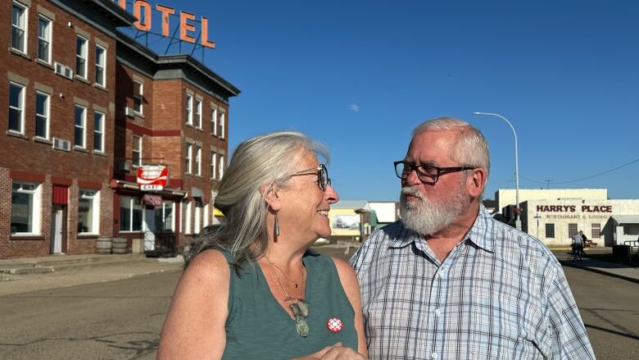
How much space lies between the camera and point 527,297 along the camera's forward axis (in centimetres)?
275

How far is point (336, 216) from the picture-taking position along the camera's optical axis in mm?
69250

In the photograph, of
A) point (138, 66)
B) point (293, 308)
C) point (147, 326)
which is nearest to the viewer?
point (293, 308)

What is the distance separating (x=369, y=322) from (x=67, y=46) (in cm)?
2476

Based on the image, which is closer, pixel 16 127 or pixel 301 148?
pixel 301 148

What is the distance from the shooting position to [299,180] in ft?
7.98

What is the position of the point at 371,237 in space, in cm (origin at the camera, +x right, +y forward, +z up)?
(28, 321, -31)

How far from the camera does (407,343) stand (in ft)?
8.95

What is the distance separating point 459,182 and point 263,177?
1.13 metres

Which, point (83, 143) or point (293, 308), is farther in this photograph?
point (83, 143)

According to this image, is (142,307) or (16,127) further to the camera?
(16,127)

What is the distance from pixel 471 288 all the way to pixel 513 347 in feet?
1.02

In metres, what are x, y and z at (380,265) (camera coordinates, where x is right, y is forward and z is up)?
(0.31, 3.00, -0.43)

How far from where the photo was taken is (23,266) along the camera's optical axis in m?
18.8

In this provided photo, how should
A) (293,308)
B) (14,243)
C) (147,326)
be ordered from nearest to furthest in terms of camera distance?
(293,308) < (147,326) < (14,243)

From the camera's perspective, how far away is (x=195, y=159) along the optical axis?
37656 millimetres

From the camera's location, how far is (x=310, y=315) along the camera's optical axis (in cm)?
224

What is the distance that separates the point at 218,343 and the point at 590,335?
27.0 ft

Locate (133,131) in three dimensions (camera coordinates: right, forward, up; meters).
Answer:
(-10.02, 32.31, 2.61)

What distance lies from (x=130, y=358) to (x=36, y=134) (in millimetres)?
18353

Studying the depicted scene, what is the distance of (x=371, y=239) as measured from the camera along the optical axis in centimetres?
319

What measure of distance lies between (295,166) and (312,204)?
18 centimetres

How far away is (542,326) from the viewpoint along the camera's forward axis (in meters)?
2.76
